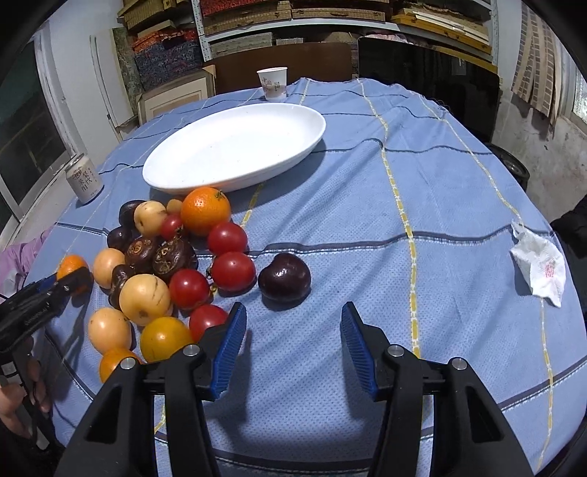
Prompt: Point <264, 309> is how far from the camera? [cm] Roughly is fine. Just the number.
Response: 15

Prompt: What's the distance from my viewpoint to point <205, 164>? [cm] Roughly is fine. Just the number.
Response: 27

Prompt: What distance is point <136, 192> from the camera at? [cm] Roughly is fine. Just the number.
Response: 27

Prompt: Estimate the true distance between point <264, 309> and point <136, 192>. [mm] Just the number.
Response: 283

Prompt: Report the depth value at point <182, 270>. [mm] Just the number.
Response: 147

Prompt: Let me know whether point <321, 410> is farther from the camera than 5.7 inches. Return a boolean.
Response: False

